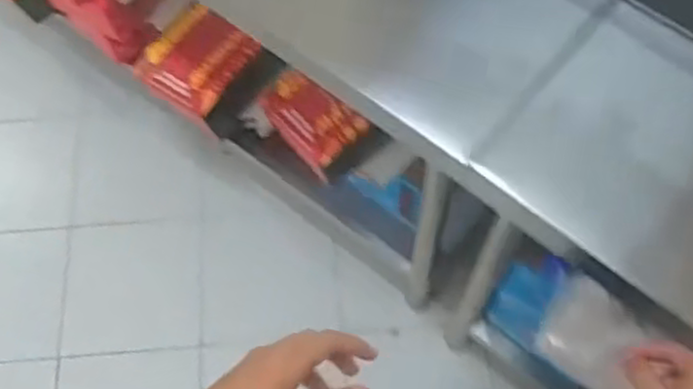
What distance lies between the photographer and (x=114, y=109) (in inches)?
70.50

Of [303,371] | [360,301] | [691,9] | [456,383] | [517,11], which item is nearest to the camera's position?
[303,371]

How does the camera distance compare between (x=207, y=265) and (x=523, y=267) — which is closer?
(x=523, y=267)

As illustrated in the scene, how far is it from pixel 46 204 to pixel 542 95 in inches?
51.28

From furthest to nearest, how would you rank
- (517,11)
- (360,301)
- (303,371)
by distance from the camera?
(360,301), (517,11), (303,371)

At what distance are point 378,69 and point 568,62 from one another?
0.287 m

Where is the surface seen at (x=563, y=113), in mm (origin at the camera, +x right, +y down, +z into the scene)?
(302, -113, 1035)

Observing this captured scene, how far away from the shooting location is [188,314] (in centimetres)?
179.5

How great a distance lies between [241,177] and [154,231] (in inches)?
10.11

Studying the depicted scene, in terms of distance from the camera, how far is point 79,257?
1802mm

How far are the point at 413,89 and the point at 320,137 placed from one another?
0.206 meters

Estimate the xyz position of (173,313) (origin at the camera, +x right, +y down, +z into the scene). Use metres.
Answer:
(-0.418, 0.288, 1.792)

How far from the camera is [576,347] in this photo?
3.292ft

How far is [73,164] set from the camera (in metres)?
1.828

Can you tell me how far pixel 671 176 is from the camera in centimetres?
101.8

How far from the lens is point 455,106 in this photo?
3.568ft

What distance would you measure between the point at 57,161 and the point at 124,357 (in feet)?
1.674

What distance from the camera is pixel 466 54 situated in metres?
1.071

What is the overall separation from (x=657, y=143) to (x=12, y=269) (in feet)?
4.854

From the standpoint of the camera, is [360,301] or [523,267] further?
[360,301]

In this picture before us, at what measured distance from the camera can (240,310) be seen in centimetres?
179.0

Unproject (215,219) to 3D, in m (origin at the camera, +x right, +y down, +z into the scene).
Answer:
(-0.316, 0.060, 1.790)

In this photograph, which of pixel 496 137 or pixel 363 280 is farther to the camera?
pixel 363 280
